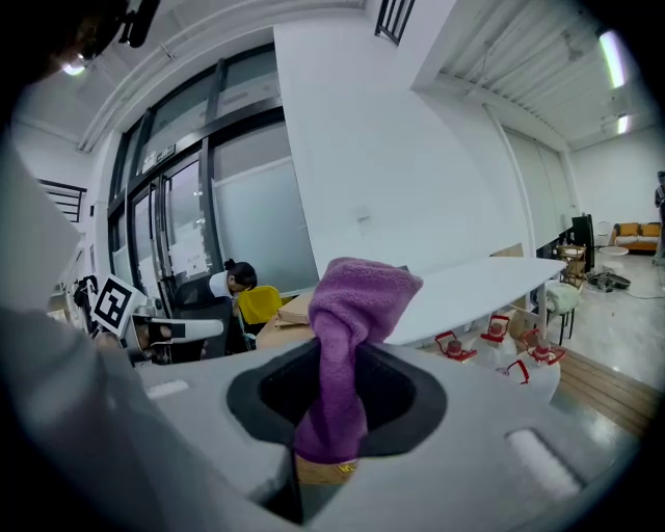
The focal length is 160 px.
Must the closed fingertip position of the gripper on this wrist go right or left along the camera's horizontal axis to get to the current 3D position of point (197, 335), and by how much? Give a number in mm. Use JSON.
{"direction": "left", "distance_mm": 168}

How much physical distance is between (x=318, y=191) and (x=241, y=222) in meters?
0.858

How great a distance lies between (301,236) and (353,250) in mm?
556

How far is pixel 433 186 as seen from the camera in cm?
102.3

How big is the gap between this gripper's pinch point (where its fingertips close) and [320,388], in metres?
0.036

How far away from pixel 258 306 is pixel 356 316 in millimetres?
1397

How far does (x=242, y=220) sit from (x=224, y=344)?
3.721 ft

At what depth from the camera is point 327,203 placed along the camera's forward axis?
1016mm

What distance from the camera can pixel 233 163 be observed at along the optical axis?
4.339 feet

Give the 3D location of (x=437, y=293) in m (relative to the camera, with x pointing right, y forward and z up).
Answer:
(0.478, 0.640, -0.140)

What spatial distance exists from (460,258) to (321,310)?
4.582 ft

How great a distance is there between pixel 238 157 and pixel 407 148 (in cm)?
163.4

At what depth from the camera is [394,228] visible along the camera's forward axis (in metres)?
1.035

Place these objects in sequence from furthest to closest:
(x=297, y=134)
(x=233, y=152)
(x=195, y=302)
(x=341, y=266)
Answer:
(x=233, y=152)
(x=297, y=134)
(x=195, y=302)
(x=341, y=266)

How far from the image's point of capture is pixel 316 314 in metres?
0.106

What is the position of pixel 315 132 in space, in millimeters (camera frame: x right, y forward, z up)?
(-141, 979, 987)

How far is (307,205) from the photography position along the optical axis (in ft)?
3.259

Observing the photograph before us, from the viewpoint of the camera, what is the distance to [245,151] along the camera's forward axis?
1.320 meters

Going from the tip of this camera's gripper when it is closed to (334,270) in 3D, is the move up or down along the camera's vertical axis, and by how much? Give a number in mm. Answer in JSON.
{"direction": "up", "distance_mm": 48}

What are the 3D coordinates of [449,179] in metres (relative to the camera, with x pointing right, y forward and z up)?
(0.941, 1.022, 0.687)

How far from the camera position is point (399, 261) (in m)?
1.044

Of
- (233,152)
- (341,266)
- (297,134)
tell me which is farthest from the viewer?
(233,152)

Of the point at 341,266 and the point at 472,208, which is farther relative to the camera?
the point at 472,208

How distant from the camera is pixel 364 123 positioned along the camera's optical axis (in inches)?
38.82

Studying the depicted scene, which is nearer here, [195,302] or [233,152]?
[195,302]

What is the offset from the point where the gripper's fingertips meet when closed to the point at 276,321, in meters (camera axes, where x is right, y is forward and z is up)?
(-0.311, 0.707, -0.272)
